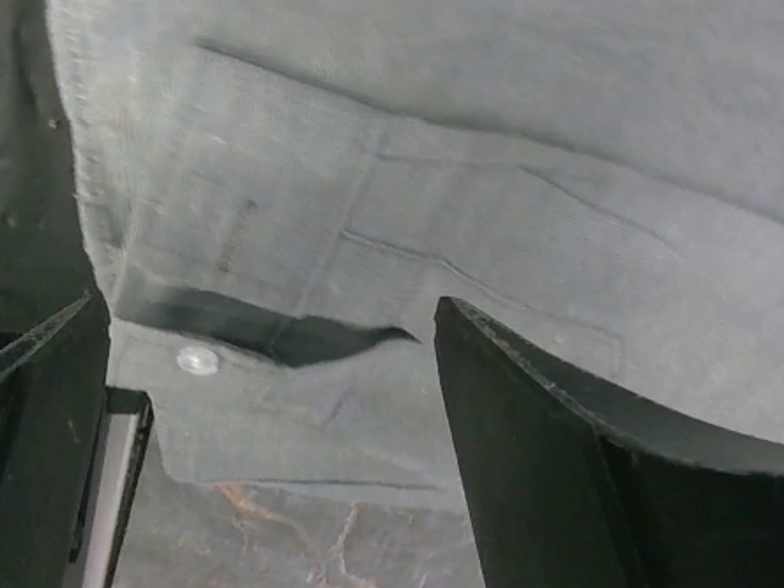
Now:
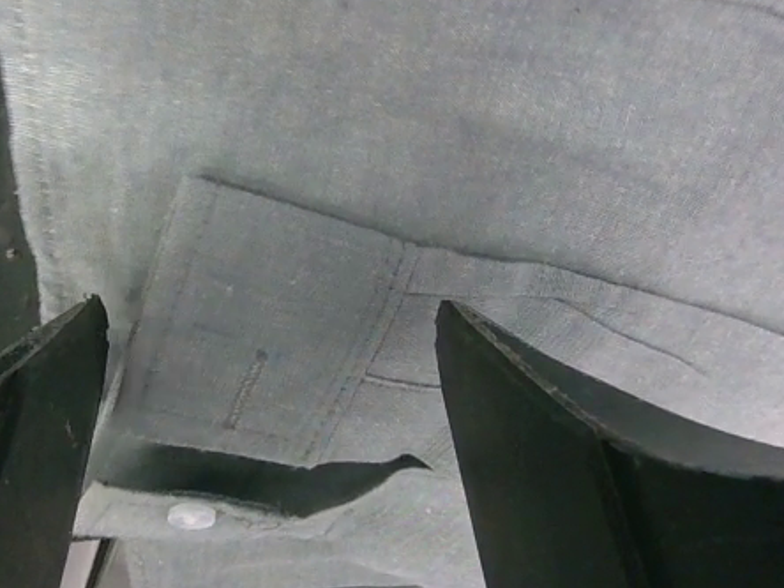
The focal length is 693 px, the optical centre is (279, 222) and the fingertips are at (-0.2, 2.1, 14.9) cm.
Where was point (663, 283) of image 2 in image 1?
[624, 152]
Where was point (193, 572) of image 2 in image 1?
[216, 447]
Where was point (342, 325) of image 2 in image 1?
[322, 183]
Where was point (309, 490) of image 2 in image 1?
[300, 341]
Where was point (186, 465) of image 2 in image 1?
[188, 301]
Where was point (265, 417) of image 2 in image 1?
[256, 263]
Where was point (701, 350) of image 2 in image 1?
[673, 225]
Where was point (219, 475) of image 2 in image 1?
[218, 314]
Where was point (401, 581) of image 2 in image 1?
[412, 478]
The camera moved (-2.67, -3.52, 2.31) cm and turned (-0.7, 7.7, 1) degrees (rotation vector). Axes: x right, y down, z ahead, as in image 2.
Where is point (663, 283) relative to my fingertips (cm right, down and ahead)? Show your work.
In image 1: (624, 152)
Lens distortion: small
With the camera's turn undone = (624, 152) rotated by (0.7, -7.7, -1) degrees = (514, 143)
Shift in x = 514 - 663 = -149 px
Pixels from centre = 514 - 279 = 235 px
Depth = (focal length × move right - pixels from centre × move ahead) / shift = (693 × (-2.67) - 235 × 2.31) / (-149) = (-1850.31 - 542.85) / (-149) = -2393.16 / (-149) = 16.1 cm
Right of the camera = (x - centre x) × depth / focal length = (663 - 279) × 16.1 / 693 = 8.9 cm
Down from the camera = (y - centre y) × depth / focal length = (283 - 222) × 16.1 / 693 = 1.4 cm
From the fingertips = (right, down, depth) - fingertips = (8.9, 1.4, 16.1) - (-0.2, 2.1, 14.9) = (9.1, -0.7, 1.2) cm
If I closed now, would that point be between the fingertips? no
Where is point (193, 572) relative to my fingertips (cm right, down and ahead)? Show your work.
In image 1: (216, 447)
Lens distortion: small
With the camera's turn undone = (216, 447) rotated by (0.7, -7.7, -1) degrees = (125, 444)
Shift in y = 444 - 572 = -128 px
Pixels from centre = 444 - 222 = 222 px
Depth = (focal length × move down - pixels from centre × move ahead) / shift = (693 × (-3.52) - 222 × 2.31) / (-128) = (-2439.36 - 512.82) / (-128) = -2952.18 / (-128) = 23.1 cm
Right of the camera ≈ -2.9 cm
Down from the camera ≈ 11.9 cm
From the fingertips = (right, down, depth) - fingertips = (-2.9, 11.9, 23.1) - (-0.2, 2.1, 14.9) = (-2.7, 9.8, 8.2) cm
If I closed now, would that point be between the fingertips? no
